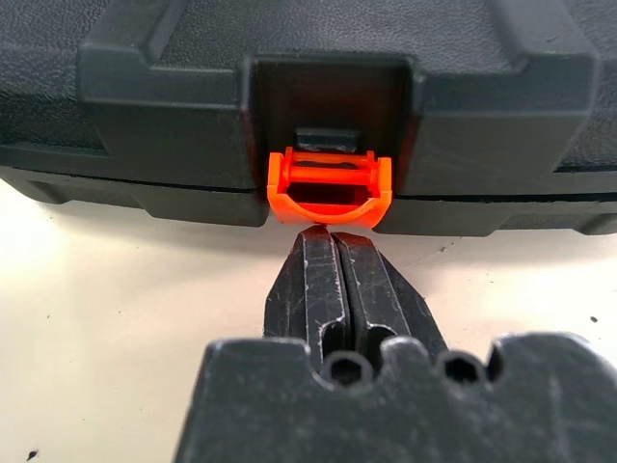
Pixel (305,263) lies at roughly 0.07 meters from the camera.
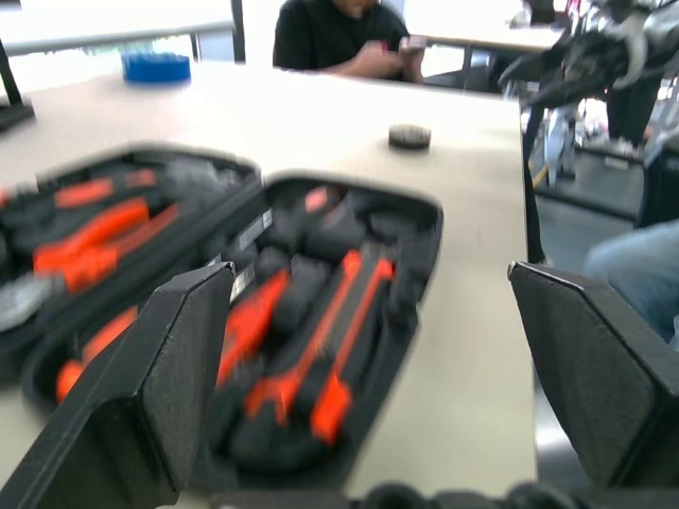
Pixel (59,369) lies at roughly 0.18 meters from the camera.
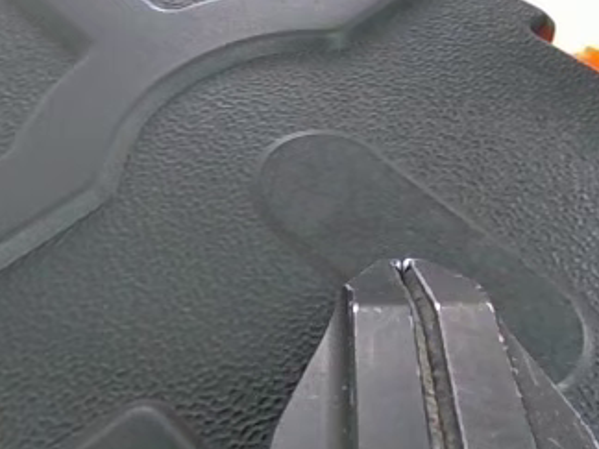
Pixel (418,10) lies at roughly 0.15 meters from the camera.
